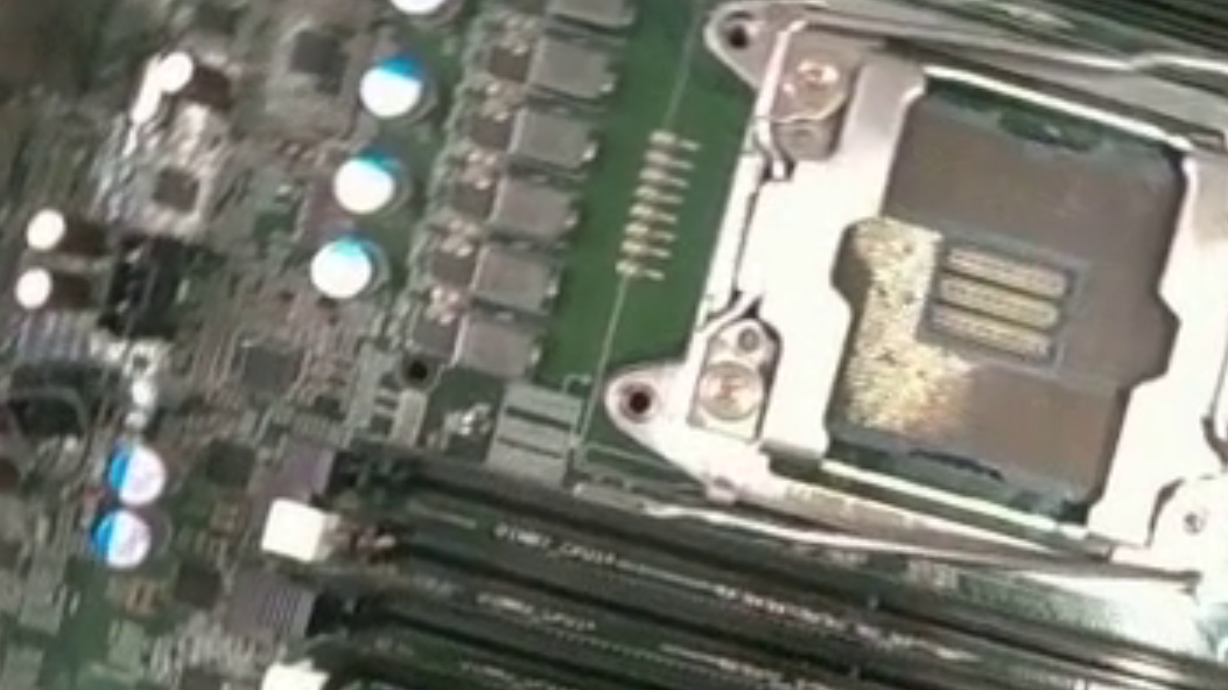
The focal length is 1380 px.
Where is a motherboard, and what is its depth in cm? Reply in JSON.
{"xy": [722, 204], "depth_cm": 20.3}
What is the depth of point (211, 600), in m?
0.202
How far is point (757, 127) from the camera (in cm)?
19.9
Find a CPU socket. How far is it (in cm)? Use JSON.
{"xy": [1002, 302], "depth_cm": 20.1}
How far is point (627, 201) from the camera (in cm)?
20.3
